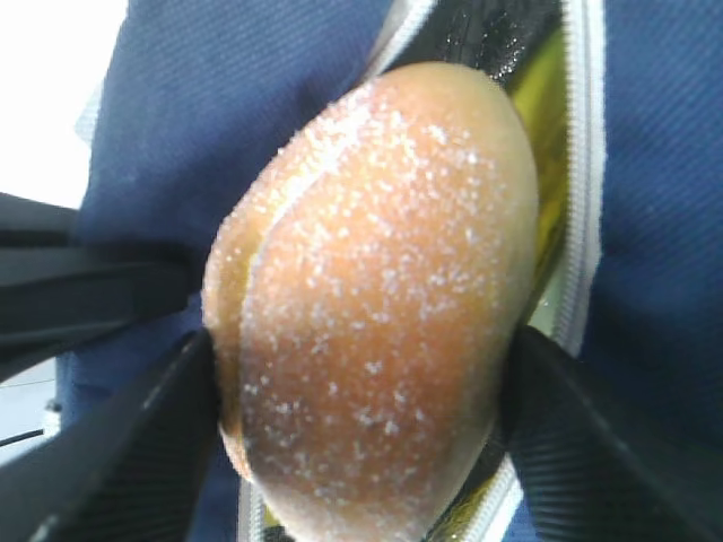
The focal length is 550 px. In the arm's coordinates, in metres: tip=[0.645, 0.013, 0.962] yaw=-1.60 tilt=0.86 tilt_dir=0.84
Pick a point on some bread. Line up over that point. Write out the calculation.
Bread: at (373, 306)
Where the gripper would land: (359, 367)
Gap right in the image: about 0.023 m
Gap up in the image: about 0.014 m
Image right, in the arm's axes = (cos(yaw), sin(yaw)) = (cos(-1.60), sin(-1.60)) = (-0.029, -1.000)
Image up, in the arm's axes = (-sin(yaw), cos(yaw)) = (1.000, -0.029)
Move = gap right * image right + gap up * image up = 0.023 * (-0.029, -1.000) + 0.014 * (1.000, -0.029) = (0.013, -0.023) m
Goal = tip + move = (0.645, 0.013) + (0.013, -0.023) = (0.658, -0.010) m
Distance to move = sqrt(0.013^2 + (-0.023)^2) = 0.026 m
Lined up already (within 0.02 m)? 0.026 >= 0.02, so no
